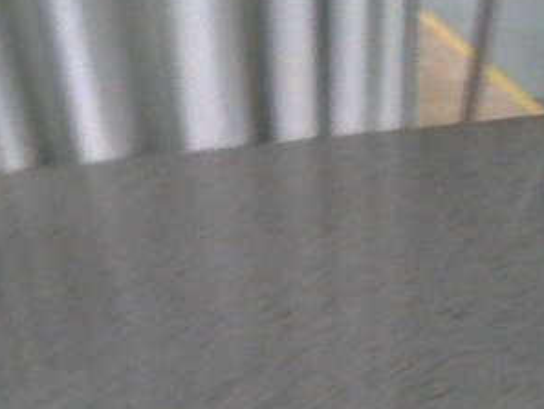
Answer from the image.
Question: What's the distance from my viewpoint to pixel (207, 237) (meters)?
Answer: That's 0.508 m.

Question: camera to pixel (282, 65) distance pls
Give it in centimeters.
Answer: I'd say 62.8 cm.

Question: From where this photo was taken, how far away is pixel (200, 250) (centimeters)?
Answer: I'd estimate 49.3 cm.

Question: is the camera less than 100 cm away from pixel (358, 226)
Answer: Yep.

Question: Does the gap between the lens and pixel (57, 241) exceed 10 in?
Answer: Yep.

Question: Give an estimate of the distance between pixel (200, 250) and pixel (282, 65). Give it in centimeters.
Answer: My estimate is 20.8 cm.

